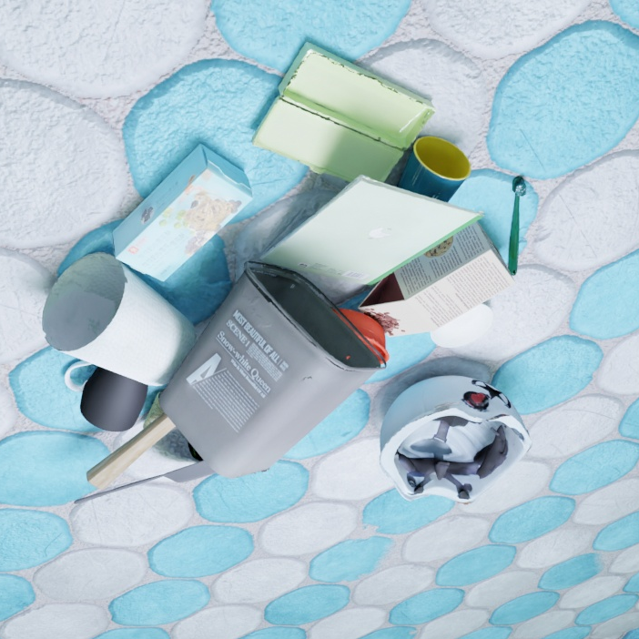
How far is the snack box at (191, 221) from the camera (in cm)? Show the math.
Opposite edges: (130, 267), (234, 164)
Actual span ≈ 17.6 cm
Span in pixels = √((234 - 130)² + (267 - 164)²) = 146 px
Focal length ≈ 840 px
Depth = focal length · actual span / span in pixels = 840 · 17.6 / 146 = 101.3 cm
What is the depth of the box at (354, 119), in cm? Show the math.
Opposite edges: (279, 83), (411, 145)
Actual span ≈ 17.0 cm
Span in pixels = √((411 - 279)² + (145 - 83)²) = 146 px
Depth = focal length · actual span / span in pixels = 840 · 17.0 / 146 = 97.8 cm
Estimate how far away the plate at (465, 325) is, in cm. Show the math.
Opposite edges: (435, 344), (492, 312)
Actual span ≈ 10.5 cm
Span in pixels = √((492 - 435)² + (344 - 312)²) = 65 px
Depth = focal length · actual span / span in pixels = 840 · 10.5 / 65 = 135.7 cm
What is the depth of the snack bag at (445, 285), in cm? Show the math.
Opposite edges: (360, 311), (486, 234)
Actual span ≈ 21.4 cm
Span in pixels = √((486 - 360)² + (311 - 234)²) = 148 px
Depth = focal length · actual span / span in pixels = 840 · 21.4 / 148 = 121.5 cm
